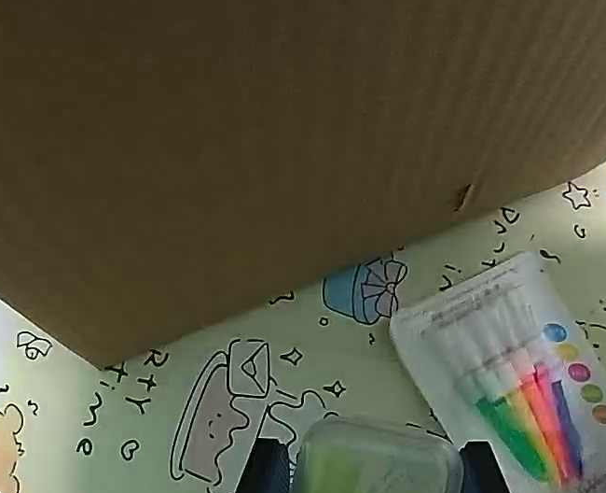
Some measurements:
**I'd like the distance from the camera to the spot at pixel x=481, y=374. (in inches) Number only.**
7.2

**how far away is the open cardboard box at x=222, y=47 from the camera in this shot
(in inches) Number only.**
3.6

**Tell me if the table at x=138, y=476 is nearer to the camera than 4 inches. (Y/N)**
N

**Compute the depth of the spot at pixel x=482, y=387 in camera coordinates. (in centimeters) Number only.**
18.2

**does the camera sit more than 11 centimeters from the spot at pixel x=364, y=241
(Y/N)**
Y

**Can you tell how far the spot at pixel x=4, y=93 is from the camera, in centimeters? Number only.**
8.1

